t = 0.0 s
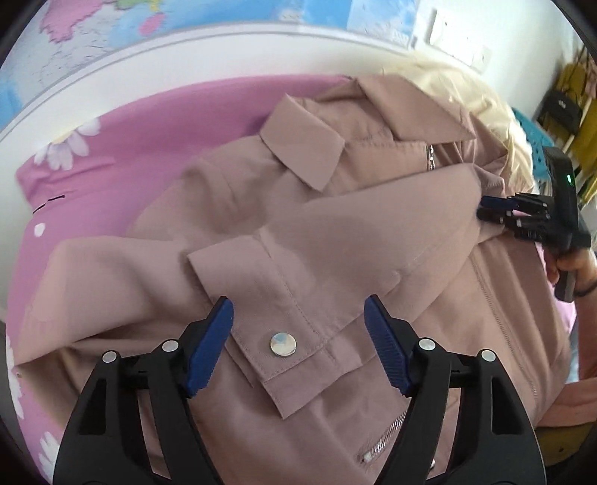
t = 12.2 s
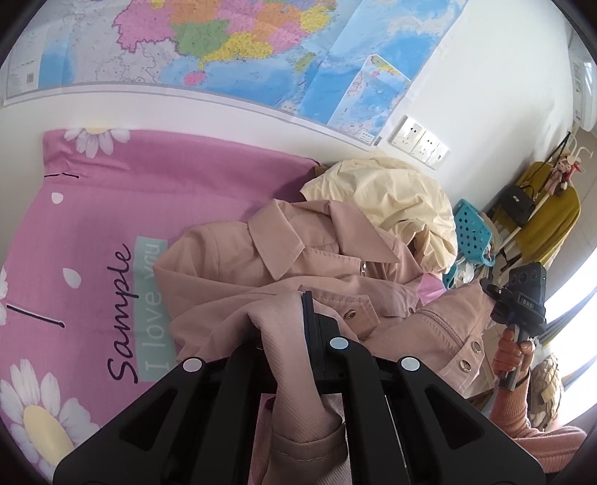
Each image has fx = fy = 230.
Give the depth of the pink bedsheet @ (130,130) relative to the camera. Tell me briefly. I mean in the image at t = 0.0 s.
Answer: Looks like 23.6 centimetres.
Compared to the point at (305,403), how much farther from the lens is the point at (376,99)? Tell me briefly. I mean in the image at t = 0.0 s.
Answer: The point at (376,99) is 11.9 centimetres farther back.
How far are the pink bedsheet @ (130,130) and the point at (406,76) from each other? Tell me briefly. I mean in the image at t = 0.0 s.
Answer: About 41.2 centimetres.
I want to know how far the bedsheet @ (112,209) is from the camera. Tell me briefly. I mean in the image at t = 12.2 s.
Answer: Its depth is about 26.6 centimetres.
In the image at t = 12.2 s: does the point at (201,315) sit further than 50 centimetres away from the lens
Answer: No
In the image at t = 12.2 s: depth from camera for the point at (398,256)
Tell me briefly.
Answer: 39.9 centimetres.
